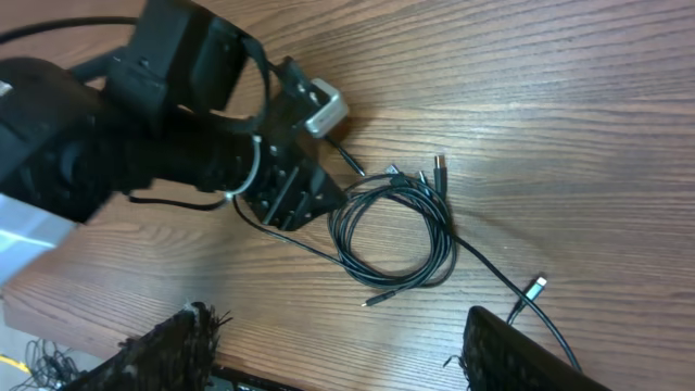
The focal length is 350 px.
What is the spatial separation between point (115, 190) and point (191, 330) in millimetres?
162

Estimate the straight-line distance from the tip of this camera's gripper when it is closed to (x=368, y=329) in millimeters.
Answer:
355

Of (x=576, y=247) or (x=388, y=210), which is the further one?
(x=388, y=210)

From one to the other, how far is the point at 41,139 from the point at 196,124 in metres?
0.099

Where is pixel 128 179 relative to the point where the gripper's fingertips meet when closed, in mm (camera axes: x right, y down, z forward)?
(-126, -43, 109)

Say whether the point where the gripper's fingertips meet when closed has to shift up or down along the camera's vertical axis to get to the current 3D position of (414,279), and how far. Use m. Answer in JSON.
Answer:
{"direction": "down", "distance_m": 0.060}

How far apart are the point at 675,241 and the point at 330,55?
1.215 feet

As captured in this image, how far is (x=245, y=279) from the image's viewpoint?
488 millimetres

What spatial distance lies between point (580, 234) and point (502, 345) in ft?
1.028

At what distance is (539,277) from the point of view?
13.52 inches

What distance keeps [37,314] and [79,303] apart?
0.152 metres

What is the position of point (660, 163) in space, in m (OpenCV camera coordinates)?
(0.268, -0.026, 0.295)

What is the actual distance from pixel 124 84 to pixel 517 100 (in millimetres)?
322

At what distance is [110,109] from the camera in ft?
0.627

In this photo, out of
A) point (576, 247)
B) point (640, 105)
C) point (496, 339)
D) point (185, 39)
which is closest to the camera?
point (496, 339)

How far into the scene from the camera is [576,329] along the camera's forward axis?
337mm

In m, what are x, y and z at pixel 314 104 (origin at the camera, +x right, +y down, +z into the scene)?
(-0.026, -0.076, 0.301)

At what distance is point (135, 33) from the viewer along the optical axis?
215mm

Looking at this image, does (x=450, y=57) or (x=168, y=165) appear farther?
(x=450, y=57)

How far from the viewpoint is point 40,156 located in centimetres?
16.7

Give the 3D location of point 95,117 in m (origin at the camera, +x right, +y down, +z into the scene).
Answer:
(-0.129, -0.039, 0.180)

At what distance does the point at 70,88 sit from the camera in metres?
0.190

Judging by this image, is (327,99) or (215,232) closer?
(327,99)

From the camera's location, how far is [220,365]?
20.84 inches

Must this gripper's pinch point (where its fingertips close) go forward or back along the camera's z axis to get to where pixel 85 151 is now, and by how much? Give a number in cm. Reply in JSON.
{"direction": "forward", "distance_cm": 8.5}

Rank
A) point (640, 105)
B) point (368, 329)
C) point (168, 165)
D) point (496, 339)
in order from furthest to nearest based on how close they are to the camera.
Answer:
point (368, 329) → point (640, 105) → point (168, 165) → point (496, 339)

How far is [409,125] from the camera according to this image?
37.3 cm
